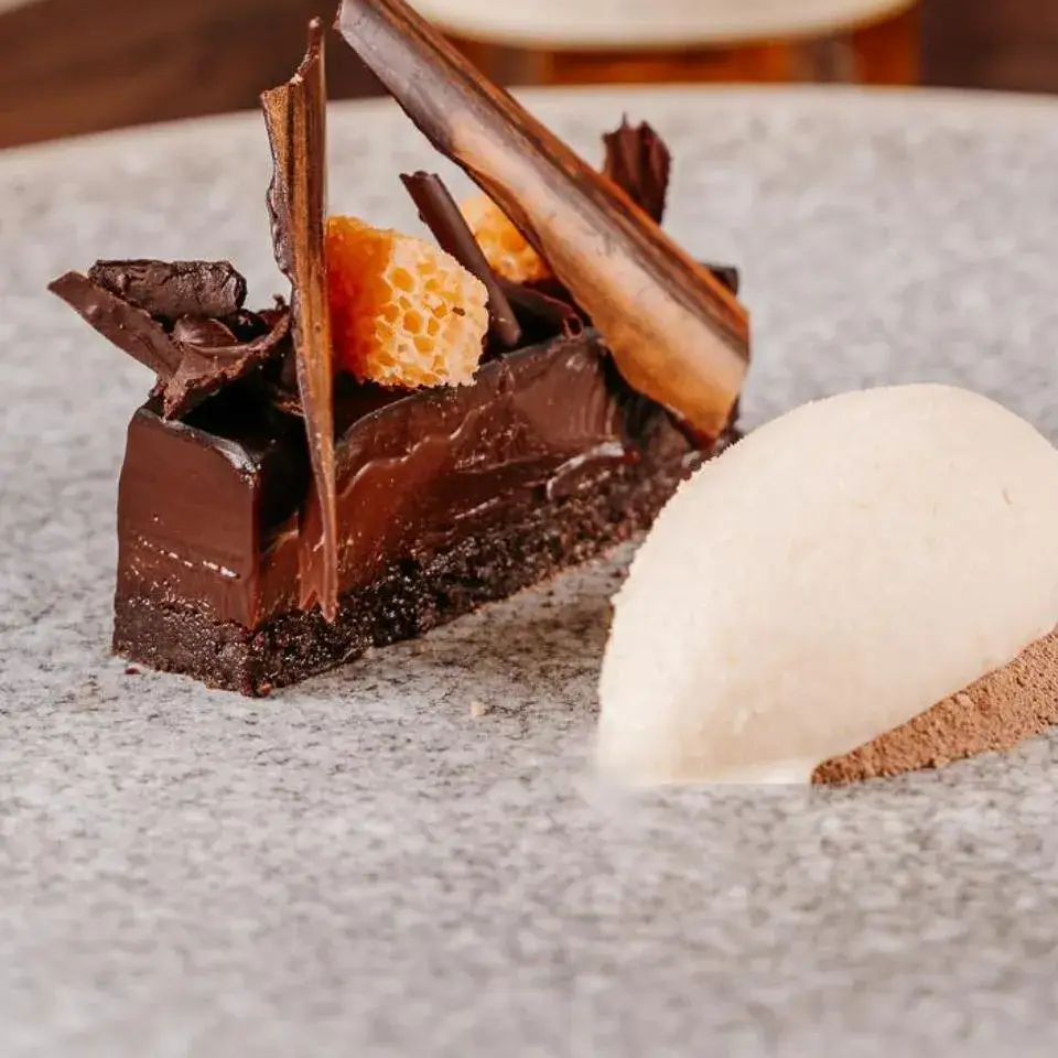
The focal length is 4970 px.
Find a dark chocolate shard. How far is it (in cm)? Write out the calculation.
Position in the image: (308, 300)
Opposite edges: (312, 25), (325, 616)
Span in the image = sqrt((325 - 312)**2 + (616 - 25)**2) = 591 px
True span ~ 6.2 cm
Distance from the camera = focal length * true span / span in the image = 4970 * 6.2 / 591 = 52.1 cm
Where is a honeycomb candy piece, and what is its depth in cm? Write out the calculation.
Position in the image: (402, 308)
Opposite edges: (325, 224), (472, 381)
Span in the image = sqrt((472 - 325)**2 + (381 - 224)**2) = 215 px
True span ~ 2.3 cm
Distance from the camera = focal length * true span / span in the image = 4970 * 2.3 / 215 = 53.2 cm
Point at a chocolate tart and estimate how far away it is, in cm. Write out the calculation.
Position in the image: (405, 472)
Opposite edges: (120, 614), (661, 194)
Span in the image = sqrt((661 - 120)**2 + (614 - 194)**2) = 685 px
True span ~ 7.3 cm
Distance from the camera = focal length * true span / span in the image = 4970 * 7.3 / 685 = 53.0 cm
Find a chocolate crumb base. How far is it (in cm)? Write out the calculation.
Position in the image: (402, 592)
Opposite edges: (118, 655), (691, 465)
Span in the image = sqrt((691 - 118)**2 + (655 - 465)**2) = 604 px
True span ~ 6.4 cm
Distance from the camera = focal length * true span / span in the image = 4970 * 6.4 / 604 = 52.7 cm
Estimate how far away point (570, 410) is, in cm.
55.1
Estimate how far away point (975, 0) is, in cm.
84.0
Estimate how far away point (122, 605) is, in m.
0.520
